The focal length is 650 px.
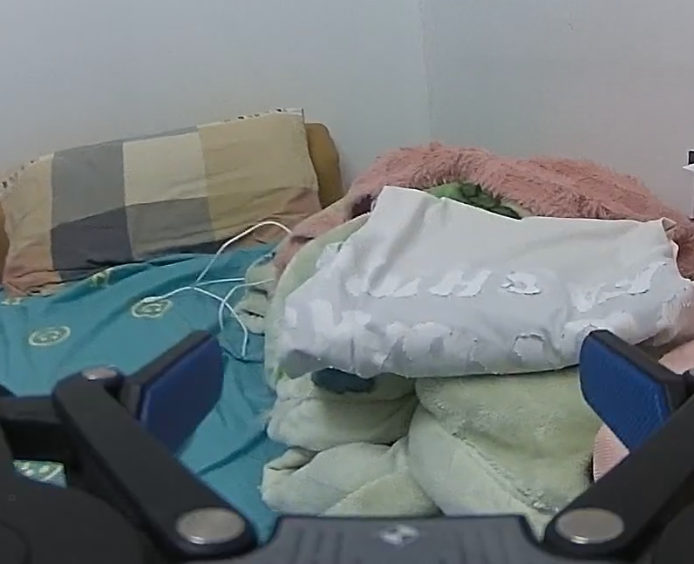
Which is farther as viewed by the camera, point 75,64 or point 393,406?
point 75,64

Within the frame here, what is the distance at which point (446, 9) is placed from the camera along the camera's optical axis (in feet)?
4.357

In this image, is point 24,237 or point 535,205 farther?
point 24,237

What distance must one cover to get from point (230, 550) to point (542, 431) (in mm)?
324

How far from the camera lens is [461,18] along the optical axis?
1.273 m

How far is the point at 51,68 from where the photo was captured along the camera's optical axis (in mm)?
1363

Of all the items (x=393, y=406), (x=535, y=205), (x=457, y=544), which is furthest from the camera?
(x=535, y=205)

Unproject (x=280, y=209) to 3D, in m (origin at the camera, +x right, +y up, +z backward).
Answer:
(-0.137, 0.146, -1.315)

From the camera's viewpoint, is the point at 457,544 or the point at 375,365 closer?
the point at 457,544

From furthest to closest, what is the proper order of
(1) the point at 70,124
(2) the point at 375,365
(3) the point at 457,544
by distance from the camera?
(1) the point at 70,124
(2) the point at 375,365
(3) the point at 457,544

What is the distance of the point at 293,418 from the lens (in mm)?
545

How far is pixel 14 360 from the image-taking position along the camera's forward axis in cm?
92.3

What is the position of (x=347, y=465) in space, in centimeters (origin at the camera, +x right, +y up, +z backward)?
(-0.1, -13.5, -46.3)

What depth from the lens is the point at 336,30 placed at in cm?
147.4

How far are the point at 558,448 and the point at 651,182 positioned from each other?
1.892 ft

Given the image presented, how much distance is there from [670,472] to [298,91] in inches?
59.86

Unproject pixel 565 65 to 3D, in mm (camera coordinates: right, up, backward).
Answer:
(342, 335, -935)

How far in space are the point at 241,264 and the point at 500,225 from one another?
0.772m

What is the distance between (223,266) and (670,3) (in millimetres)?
865

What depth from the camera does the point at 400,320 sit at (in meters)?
0.401

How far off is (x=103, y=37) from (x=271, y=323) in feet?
3.382

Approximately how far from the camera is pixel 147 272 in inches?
46.38

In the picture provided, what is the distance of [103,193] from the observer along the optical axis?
49.74 inches
